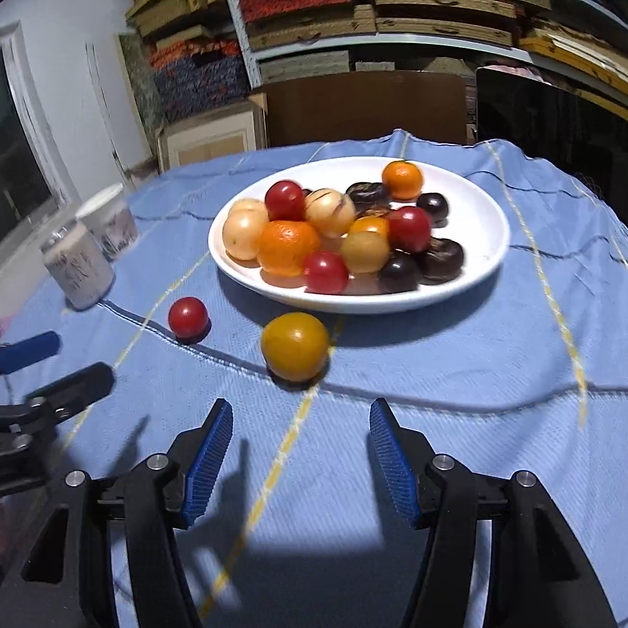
### what's the real distance the yellow-orange fruit near [294, 346] to the paper cup near [110, 227]
Roughly is fine. Write numbers in words.
Thirty-one centimetres

### How wide should I open the fingers to get around the yellow-orange fruit near [294, 346]? Roughly is fine. Write numbers in words.
Four centimetres

### How much is the distance from the white plate near [484, 213] to the red tomato near [188, 317]? Roughly is fine. Write numbers in words.
Twenty-six centimetres

### Which one is more in the foreground, the red tomato near [188, 317] or the paper cup near [110, 227]?
The red tomato

### Give me the depth of the white drink can near [78, 271]. Roughly is fine. Write numbers in words.
Twenty-four centimetres

### Figure out whether the white plate near [484, 213] or the yellow-orange fruit near [294, 346] is nearer the camera.
The yellow-orange fruit

